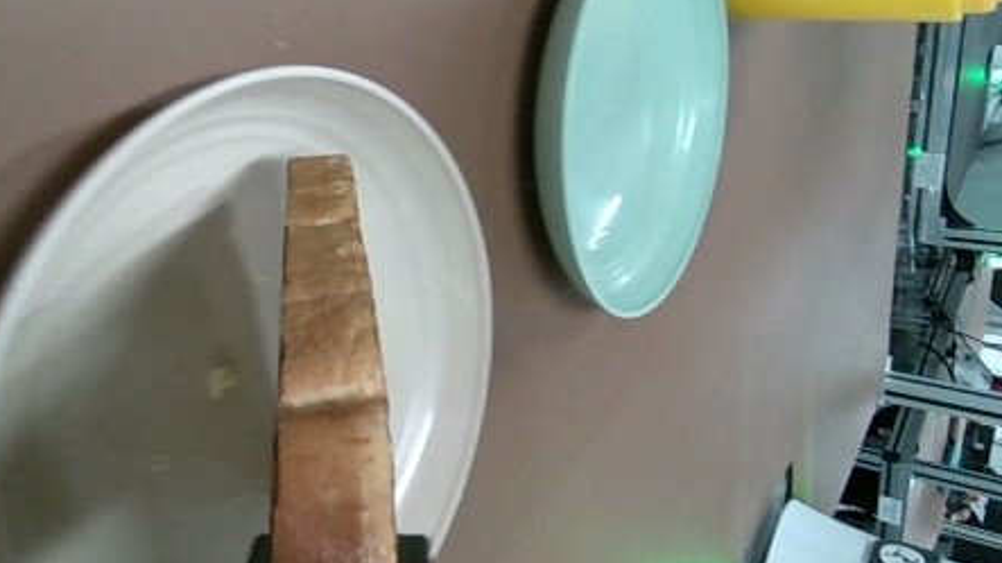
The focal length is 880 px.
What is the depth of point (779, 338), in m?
0.80
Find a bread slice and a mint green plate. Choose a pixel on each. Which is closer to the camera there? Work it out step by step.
Bread slice: at (333, 514), depth ≈ 12.6 cm
Mint green plate: at (636, 62), depth ≈ 44.1 cm
Depths: 12.6 < 44.1
Closer to the camera: bread slice
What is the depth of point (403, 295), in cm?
30.6
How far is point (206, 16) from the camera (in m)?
0.23
